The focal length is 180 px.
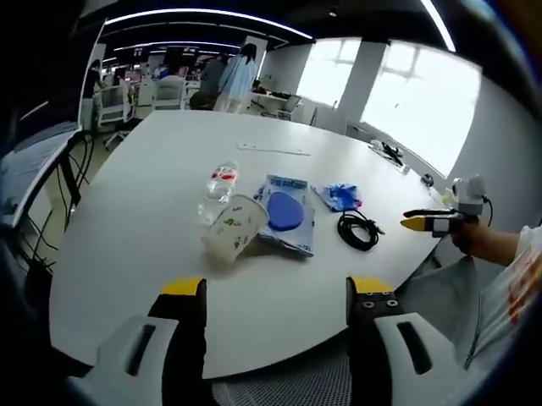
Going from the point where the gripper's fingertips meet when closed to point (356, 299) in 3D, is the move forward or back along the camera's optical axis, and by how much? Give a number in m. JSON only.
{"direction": "back", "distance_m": 0.053}

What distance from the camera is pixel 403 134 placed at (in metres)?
2.03

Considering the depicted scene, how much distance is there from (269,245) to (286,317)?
126 millimetres

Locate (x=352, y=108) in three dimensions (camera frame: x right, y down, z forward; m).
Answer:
(1.438, -1.752, 2.834)

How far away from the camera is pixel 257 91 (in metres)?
3.25

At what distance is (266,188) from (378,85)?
10.563ft

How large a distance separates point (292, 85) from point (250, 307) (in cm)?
556.2

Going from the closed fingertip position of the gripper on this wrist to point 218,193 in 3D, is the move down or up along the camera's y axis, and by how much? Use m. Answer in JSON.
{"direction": "up", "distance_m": 0.064}

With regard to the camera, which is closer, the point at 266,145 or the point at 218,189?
the point at 218,189

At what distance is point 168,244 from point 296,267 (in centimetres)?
20.8

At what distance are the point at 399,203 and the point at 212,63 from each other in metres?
2.84

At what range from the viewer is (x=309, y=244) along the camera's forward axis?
30.6 cm

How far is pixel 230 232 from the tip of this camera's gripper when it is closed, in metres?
0.11

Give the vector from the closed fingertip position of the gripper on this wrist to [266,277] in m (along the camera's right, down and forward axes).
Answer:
(-0.013, 0.060, 0.120)

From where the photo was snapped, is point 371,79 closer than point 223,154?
No

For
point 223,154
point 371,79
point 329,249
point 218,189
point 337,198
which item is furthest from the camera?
point 371,79

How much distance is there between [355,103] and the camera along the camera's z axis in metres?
2.77

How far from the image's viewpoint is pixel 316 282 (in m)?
0.25

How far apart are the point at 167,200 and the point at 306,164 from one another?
0.47 m

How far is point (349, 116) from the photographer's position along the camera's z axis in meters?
2.94

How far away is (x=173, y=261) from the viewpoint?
0.22 metres

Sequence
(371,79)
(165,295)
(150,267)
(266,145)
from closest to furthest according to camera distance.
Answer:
1. (165,295)
2. (150,267)
3. (266,145)
4. (371,79)

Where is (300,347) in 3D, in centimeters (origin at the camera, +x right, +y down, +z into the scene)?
(2.9, 18.3, 16.6)

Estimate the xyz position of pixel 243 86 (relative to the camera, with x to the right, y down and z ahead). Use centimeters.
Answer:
(-47.1, -162.3, 212.5)

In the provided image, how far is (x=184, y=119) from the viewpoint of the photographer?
724 mm

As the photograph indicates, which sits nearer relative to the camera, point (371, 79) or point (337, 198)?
point (337, 198)

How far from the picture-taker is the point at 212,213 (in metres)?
0.29
